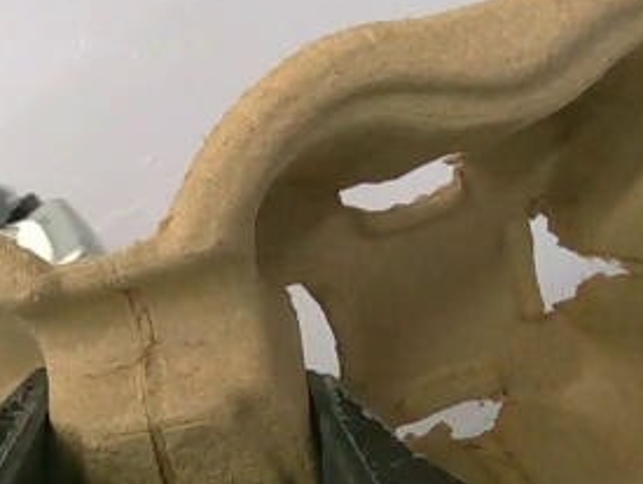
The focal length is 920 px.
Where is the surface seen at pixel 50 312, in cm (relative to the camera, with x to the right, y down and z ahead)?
(-3.2, 0.8, 10.5)

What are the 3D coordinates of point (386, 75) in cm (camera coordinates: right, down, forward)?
(0.7, -1.9, 10.8)

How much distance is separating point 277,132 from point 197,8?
524 mm

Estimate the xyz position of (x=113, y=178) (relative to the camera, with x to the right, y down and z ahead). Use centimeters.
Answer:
(-14.6, -4.6, 62.7)

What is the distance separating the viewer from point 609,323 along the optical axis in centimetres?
15.0

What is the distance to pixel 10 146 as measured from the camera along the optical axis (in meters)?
0.60

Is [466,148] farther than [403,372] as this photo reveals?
No

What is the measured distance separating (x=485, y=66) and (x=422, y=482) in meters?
0.05

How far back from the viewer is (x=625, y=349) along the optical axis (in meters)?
0.15

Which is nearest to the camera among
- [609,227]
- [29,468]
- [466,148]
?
[29,468]

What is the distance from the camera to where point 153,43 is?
60.2cm

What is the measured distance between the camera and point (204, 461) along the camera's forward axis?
0.351ft

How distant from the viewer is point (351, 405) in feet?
0.41

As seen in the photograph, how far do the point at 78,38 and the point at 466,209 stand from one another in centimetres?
48.9

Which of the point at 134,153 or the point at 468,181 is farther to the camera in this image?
the point at 134,153

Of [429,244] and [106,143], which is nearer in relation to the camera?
[429,244]

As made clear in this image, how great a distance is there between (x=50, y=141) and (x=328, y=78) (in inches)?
21.04

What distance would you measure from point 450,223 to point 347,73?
48 mm

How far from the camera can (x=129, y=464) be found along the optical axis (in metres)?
0.11

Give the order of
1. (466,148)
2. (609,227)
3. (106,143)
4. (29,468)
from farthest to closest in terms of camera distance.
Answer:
1. (106,143)
2. (609,227)
3. (466,148)
4. (29,468)

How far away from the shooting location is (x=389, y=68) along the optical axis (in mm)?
108

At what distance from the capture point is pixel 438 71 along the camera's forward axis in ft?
0.36

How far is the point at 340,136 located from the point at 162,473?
0.152ft
